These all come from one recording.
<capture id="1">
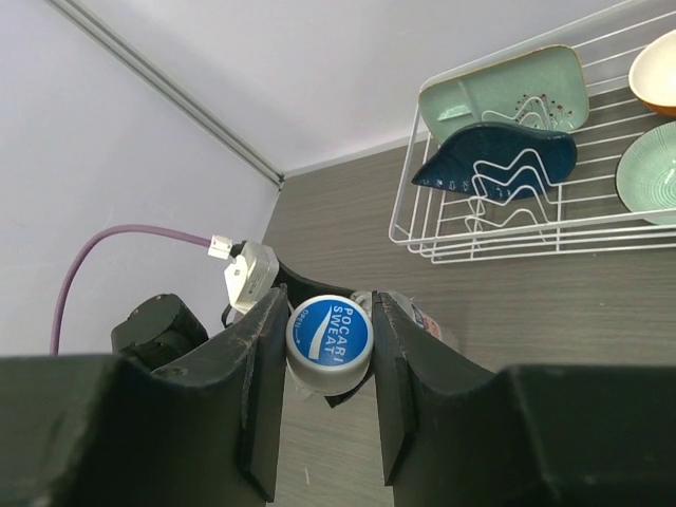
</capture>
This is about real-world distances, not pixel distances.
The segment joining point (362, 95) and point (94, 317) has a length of 0.626 m.
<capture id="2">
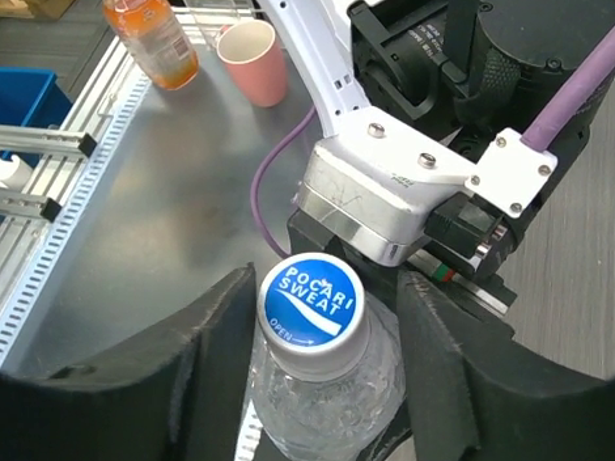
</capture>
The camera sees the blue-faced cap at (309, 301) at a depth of 0.132 m.
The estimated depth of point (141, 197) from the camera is 0.746 m.
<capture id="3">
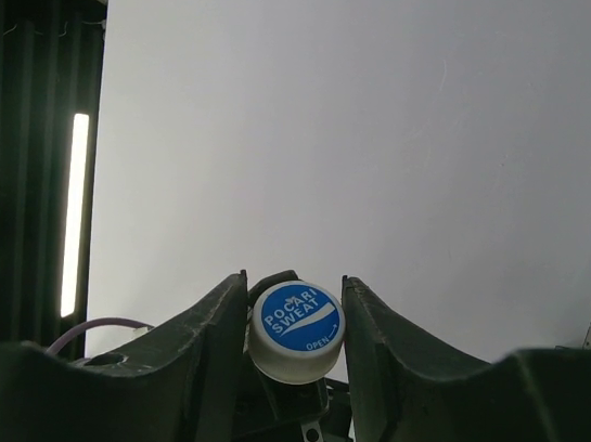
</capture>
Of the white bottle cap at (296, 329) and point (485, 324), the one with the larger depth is point (485, 324).
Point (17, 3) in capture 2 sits 2.420 m from the camera.
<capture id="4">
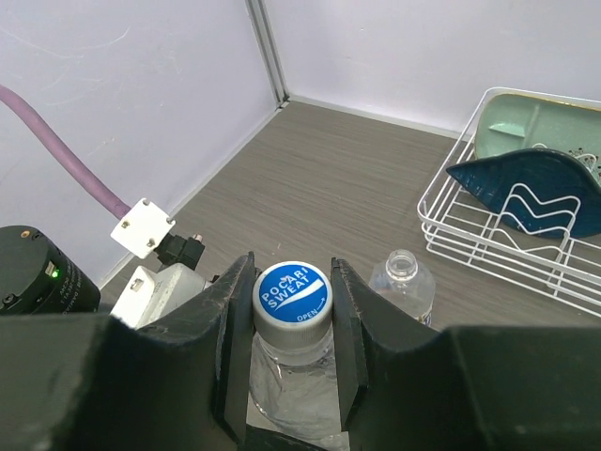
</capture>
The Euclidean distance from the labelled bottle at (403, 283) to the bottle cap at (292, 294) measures 0.256 m.
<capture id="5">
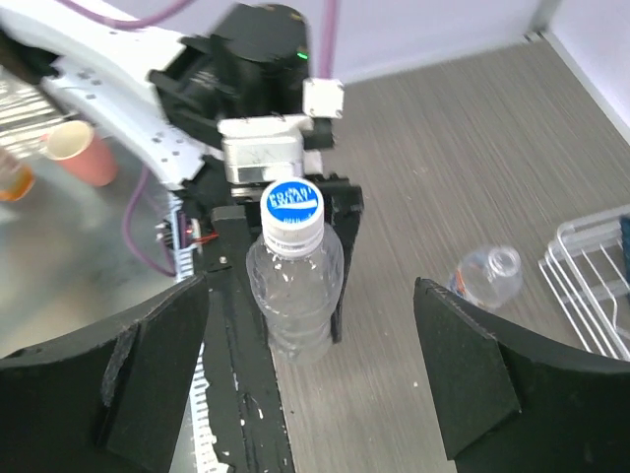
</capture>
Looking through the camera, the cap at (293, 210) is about 0.174 m away.
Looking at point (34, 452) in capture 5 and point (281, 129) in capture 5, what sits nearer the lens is point (34, 452) in capture 5.
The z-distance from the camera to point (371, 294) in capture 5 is 0.605 m.
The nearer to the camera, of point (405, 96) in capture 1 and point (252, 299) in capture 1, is point (252, 299) in capture 1.
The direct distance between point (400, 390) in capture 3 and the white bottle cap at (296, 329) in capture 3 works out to 0.069 m.
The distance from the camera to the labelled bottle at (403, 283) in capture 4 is 0.360 m.
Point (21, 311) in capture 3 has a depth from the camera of 2.129 m.
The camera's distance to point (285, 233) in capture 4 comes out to 0.655 m.
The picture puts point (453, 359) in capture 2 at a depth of 0.082 m.
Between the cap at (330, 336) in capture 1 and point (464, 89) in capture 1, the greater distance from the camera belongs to point (464, 89) in capture 1.
